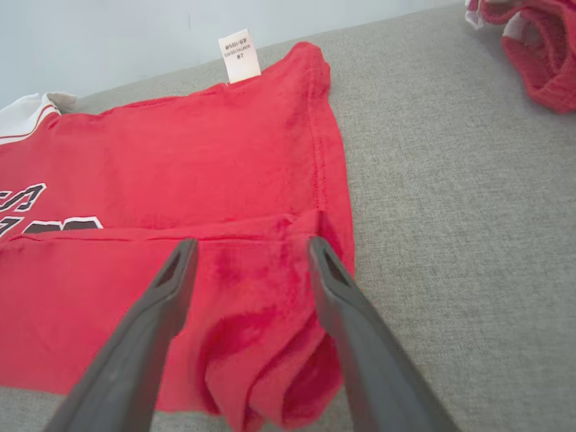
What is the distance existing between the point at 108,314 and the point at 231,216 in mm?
81

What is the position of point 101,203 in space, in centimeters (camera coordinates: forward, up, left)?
(19.0, 0.9, 12.6)

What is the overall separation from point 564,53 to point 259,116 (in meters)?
0.176

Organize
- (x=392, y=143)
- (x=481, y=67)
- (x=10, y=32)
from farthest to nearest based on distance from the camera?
(x=10, y=32) > (x=481, y=67) > (x=392, y=143)

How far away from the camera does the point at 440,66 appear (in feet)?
0.722

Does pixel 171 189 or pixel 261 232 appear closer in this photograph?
pixel 261 232

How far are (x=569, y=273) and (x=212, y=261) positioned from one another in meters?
0.150

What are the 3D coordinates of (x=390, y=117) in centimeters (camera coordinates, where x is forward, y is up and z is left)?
(19.5, 6.1, -6.3)

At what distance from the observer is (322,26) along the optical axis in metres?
0.437

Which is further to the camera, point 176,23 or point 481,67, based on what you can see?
point 176,23

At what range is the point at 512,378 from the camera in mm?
107

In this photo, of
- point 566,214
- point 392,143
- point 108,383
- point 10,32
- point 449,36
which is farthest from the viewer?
point 10,32

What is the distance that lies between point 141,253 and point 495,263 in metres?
0.166

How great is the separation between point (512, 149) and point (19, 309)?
28.3 cm

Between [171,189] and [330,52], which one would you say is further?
[330,52]

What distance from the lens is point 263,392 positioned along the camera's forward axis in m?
0.101

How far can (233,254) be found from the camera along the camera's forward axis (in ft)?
0.442

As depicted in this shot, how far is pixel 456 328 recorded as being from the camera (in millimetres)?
119

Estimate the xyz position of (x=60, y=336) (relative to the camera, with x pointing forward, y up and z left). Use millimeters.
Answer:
(137, -62, 118)

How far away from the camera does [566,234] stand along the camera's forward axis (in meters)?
0.134

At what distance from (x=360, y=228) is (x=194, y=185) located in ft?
0.343

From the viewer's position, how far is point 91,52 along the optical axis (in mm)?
451

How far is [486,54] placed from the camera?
0.220 metres
